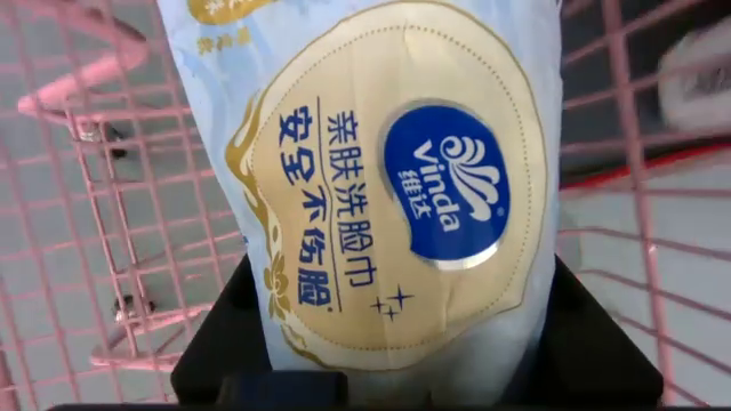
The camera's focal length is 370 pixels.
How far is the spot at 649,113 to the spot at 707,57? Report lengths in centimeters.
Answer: It comes to 5 cm.
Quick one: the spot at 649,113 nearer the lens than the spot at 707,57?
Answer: nope
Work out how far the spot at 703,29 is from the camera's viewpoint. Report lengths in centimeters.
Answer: Its depth is about 26 cm.
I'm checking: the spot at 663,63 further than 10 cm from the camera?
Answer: yep
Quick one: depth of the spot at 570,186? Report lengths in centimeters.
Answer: That's 28 cm.
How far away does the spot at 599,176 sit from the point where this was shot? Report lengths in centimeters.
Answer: About 28 cm from the camera.
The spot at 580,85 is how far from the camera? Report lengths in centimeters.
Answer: Depth: 28 cm.
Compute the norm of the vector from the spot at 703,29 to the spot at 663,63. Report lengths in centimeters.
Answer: Estimated: 3 cm.
